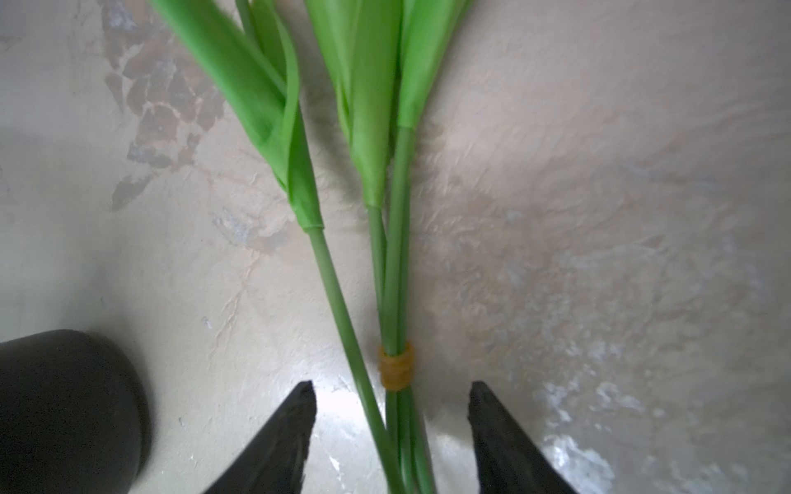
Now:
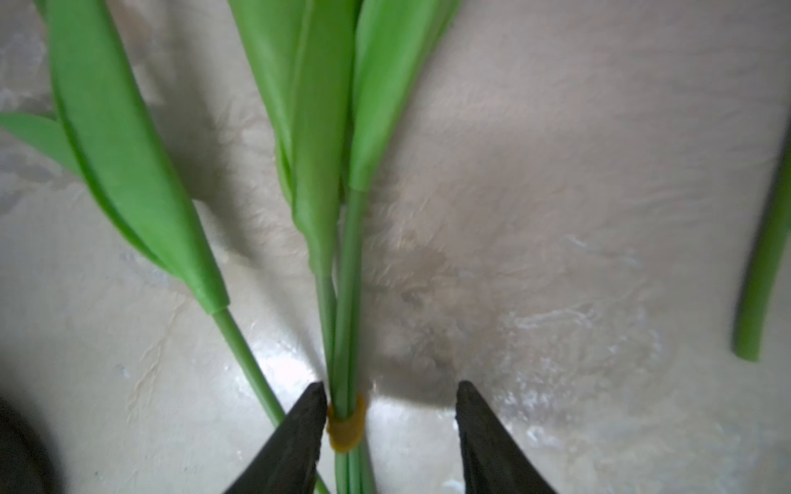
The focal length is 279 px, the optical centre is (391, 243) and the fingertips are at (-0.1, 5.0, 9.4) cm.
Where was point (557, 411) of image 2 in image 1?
[632, 365]
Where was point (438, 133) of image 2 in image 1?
[480, 82]
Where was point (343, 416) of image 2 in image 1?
[393, 353]
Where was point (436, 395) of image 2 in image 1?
[488, 344]
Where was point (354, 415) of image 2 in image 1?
[404, 355]
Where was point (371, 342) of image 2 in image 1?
[421, 289]
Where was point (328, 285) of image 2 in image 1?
[380, 225]
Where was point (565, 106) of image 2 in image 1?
[609, 37]
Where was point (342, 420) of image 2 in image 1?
[392, 356]
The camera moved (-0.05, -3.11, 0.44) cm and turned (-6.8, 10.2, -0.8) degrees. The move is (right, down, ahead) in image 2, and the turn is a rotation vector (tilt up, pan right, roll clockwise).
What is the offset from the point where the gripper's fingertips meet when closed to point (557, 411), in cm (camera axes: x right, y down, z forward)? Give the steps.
Same point in image 1: (632, 365)
Lens distortion: small
Without the rotation = (632, 365) rotated by (6.8, -10.2, 0.8) degrees = (548, 318)
Parallax in y = 318 - 411 = -93 px
Pixels from centre = 318 - 243 = 75 px
Depth = (focal length * move down - pixels from centre * move ahead) / parallax = (279 * (-3.11) - 75 * 0.44) / (-93) = (-867.69 - 33) / (-93) = -900.69 / (-93) = 9.7 cm
Right of the camera: about 5.8 cm
Down from the camera: about 5.5 cm
Offset = (right, down, depth) - fingertips = (5.8, 5.5, 9.7) - (-0.1, 5.0, 9.4) = (5.9, 0.5, 0.3) cm
Between the fingers? no
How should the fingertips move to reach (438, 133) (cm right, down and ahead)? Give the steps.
Same point in image 1: (480, 82)
Lens distortion: small
Without the rotation = (480, 82) rotated by (6.8, -10.2, 0.8) degrees = (435, 44)
Parallax in y = 44 - 133 = -89 px
Pixels from centre = 44 - 243 = -199 px
Depth = (focal length * move down - pixels from centre * move ahead) / parallax = (279 * (-3.11) - (-199) * 0.44) / (-89) = (-867.69 - (-87.56)) / (-89) = -780.13 / (-89) = 8.8 cm
Right of the camera: about 1.5 cm
Down from the camera: about -3.3 cm
Offset = (right, down, depth) - fingertips = (1.5, -3.3, 8.8) - (-0.1, 5.0, 9.4) = (1.6, -8.3, -0.6) cm
Between the fingers? no
